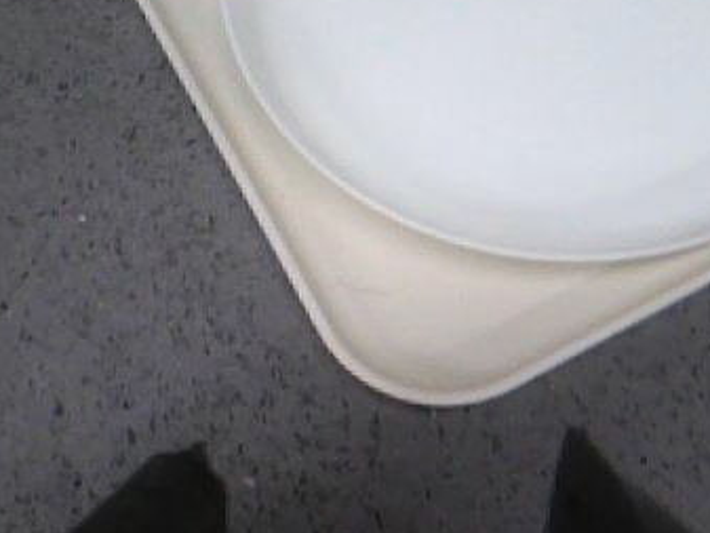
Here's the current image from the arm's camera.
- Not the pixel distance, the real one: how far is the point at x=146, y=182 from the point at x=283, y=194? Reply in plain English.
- Around 39 mm, point to point.
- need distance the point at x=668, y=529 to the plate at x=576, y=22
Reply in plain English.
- Around 214 mm, point to point.
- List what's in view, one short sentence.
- A white plate, a cream tray, a dark speckled surface and two dark gripper tips at the bottom edge.
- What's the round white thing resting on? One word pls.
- Tray
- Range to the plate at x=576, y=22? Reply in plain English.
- I'd estimate 288 mm.
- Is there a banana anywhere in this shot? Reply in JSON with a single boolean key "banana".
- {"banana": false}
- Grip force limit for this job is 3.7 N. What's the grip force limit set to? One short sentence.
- The grip force limit is 3.7 N.
